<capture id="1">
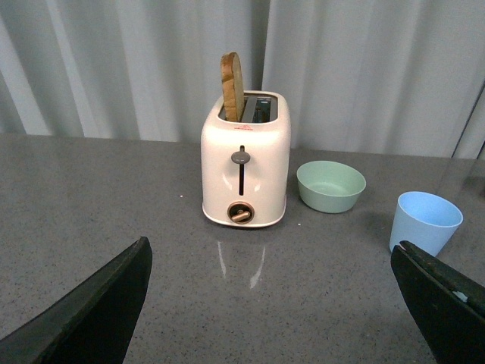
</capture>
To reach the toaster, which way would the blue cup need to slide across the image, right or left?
left
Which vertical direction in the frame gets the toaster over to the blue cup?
down
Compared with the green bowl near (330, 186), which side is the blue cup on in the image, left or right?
right
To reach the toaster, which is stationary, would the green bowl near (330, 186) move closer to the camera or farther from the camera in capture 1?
closer
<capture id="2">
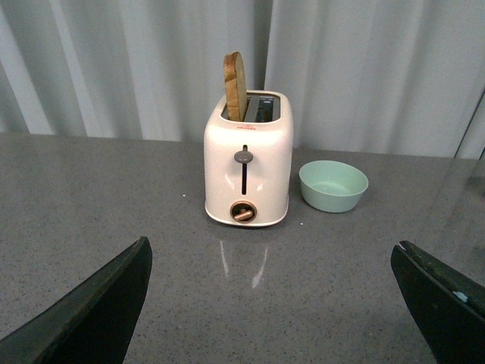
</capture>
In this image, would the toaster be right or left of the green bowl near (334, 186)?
left
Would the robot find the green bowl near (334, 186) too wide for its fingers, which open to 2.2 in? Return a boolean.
True
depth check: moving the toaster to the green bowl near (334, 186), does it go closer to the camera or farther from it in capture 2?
farther
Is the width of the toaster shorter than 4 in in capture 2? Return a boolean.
False
